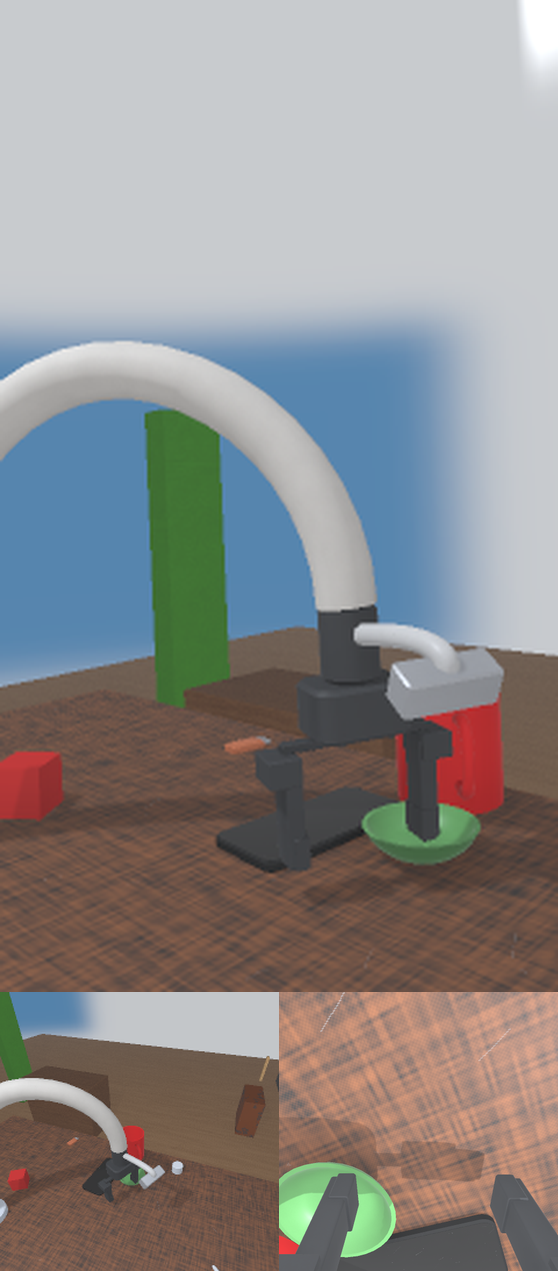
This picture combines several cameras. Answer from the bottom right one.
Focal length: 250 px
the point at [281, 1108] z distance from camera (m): 0.151
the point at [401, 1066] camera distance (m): 0.141
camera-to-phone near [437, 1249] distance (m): 0.197
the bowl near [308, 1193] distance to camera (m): 0.176
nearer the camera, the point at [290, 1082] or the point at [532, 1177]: point at [290, 1082]
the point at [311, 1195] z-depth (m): 0.178
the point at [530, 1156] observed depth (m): 0.168
